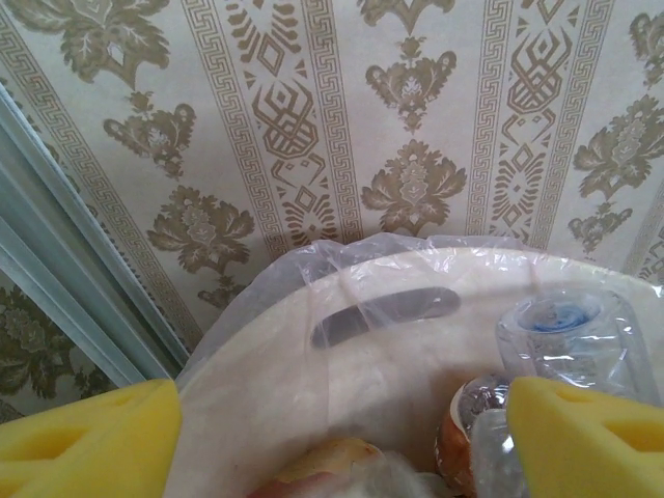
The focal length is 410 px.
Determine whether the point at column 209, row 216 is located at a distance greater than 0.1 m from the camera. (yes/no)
Yes.
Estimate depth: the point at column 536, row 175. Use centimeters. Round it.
27 cm.
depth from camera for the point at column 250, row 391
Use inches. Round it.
9 in.
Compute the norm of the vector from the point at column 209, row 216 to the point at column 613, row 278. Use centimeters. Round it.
22 cm.
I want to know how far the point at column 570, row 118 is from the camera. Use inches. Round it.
10 in.
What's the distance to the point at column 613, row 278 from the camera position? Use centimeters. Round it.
19 cm.
